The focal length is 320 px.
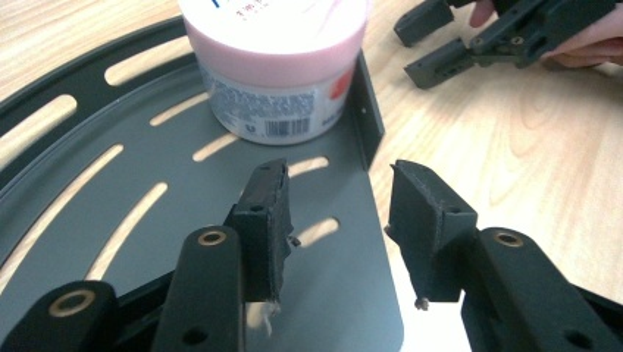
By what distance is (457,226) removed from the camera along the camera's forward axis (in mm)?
75

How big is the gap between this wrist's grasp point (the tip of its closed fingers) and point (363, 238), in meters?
0.07

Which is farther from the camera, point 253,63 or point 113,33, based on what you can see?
point 113,33

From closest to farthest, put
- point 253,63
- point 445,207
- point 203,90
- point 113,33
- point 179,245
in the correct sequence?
point 445,207
point 253,63
point 179,245
point 203,90
point 113,33

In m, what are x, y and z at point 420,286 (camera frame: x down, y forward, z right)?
(0.030, 0.085, 0.029)

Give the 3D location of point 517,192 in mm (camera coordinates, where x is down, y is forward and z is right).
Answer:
(10, 196, 128)

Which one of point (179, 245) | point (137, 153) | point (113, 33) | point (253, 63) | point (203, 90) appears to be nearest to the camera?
point (253, 63)

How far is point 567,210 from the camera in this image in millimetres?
193

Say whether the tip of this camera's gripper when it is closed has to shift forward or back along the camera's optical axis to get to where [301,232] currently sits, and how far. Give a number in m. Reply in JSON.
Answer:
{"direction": "forward", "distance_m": 0.061}

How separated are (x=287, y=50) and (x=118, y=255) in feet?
0.43

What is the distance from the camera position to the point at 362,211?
18.1 cm

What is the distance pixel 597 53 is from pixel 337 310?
25.6 cm

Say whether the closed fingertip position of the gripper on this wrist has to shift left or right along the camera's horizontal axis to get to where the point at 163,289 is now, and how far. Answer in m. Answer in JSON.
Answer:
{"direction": "left", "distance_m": 0.042}

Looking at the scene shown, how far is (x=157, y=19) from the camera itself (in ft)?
0.83

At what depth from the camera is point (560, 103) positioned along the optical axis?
23.8 centimetres

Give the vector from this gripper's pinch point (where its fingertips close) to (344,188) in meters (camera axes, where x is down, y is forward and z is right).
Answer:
(0.005, 0.076, 0.009)

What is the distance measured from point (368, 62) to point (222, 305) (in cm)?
22.9

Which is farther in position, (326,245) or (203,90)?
(203,90)

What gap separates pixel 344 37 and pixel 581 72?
0.764 ft

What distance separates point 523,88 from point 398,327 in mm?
207

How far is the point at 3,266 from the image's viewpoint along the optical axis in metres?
0.15

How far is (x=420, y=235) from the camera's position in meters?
0.09

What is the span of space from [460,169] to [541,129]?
7.7cm

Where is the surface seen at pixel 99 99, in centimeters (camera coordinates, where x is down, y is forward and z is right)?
(-4.7, 19.2, -12.9)

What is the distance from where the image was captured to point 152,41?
194 mm

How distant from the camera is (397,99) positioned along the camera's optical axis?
22.9 centimetres
